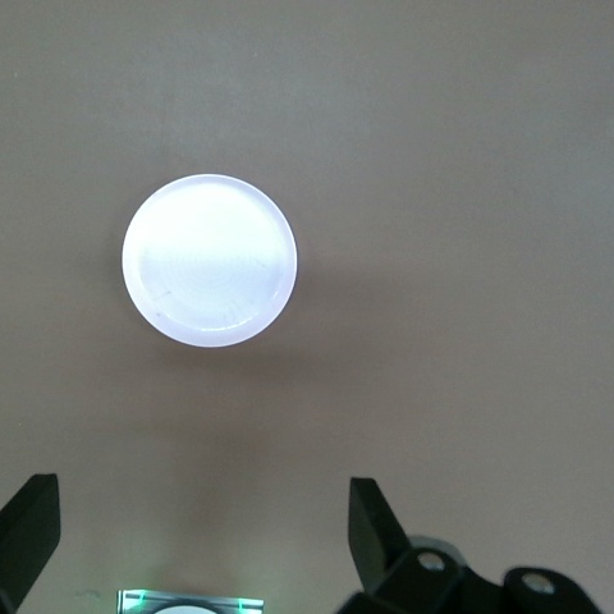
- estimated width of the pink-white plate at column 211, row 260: 19 cm
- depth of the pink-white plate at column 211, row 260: 54 cm
